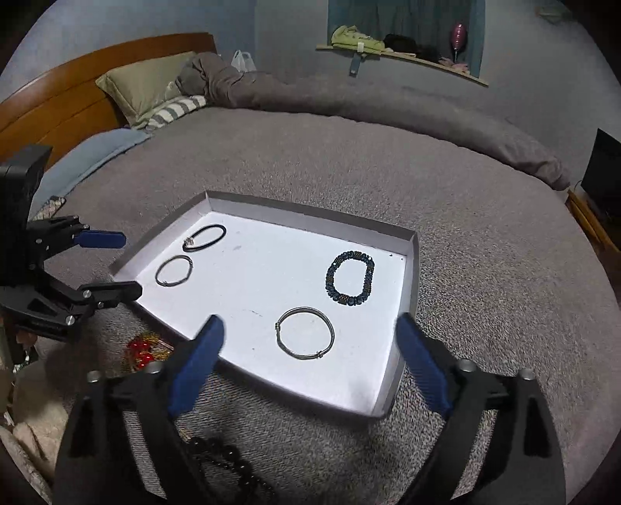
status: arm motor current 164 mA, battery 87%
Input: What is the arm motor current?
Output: 164 mA
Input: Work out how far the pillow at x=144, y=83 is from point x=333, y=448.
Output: About 55.1 inches.
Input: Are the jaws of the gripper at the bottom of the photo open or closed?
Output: Open
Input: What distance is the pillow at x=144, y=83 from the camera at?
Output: Roughly 28.5 inches from the viewpoint.
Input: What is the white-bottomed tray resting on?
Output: A bed with a grey cover
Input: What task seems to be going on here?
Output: Sorting bracelets into or out of a tray
